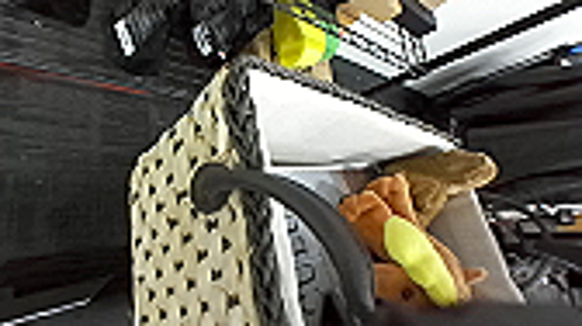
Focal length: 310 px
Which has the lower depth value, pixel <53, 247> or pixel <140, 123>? That would be pixel <53, 247>.
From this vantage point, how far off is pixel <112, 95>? It's roughly 829 millimeters from the lens.
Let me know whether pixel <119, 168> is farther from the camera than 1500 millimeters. no
